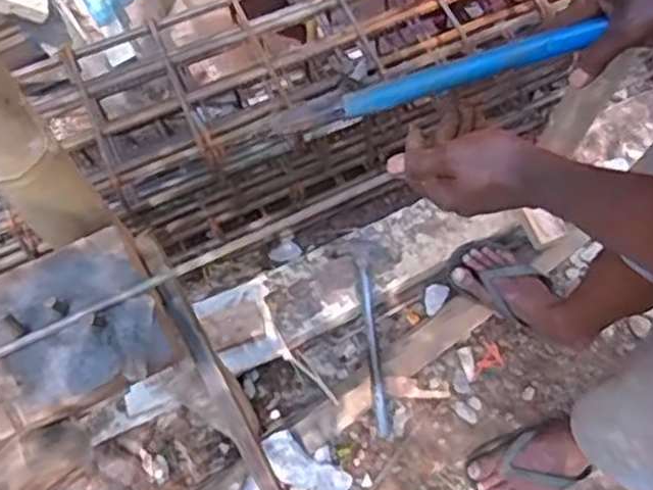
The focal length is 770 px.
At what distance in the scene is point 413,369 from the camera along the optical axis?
1.294 metres

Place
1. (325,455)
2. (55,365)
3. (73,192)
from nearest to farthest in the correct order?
1. (55,365)
2. (73,192)
3. (325,455)

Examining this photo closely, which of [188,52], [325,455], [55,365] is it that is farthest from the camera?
[325,455]

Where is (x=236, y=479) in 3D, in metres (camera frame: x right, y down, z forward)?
(-0.135, 0.355, 1.218)

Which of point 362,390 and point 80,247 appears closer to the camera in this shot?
point 80,247

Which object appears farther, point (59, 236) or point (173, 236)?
point (173, 236)

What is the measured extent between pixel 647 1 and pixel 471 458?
2.870 ft

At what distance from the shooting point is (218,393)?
0.720 meters

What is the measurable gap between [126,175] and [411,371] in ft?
1.875

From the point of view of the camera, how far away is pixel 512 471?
1.224m

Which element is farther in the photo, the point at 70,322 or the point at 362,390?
the point at 362,390

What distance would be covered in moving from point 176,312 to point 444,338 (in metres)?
0.696

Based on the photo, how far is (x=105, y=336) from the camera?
61.7 cm

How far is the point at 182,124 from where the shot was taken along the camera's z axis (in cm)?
119.9

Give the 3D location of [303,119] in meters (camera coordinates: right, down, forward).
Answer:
(-0.019, -0.107, 0.652)

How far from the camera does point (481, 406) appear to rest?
128.4cm

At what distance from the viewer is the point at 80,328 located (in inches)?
24.24

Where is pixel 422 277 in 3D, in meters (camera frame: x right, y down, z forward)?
(0.169, 0.055, 1.340)

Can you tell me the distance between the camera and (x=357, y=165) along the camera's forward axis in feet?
3.935

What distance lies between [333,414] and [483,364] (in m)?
0.266

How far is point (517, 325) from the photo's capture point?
133.1 cm

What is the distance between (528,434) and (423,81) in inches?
31.11
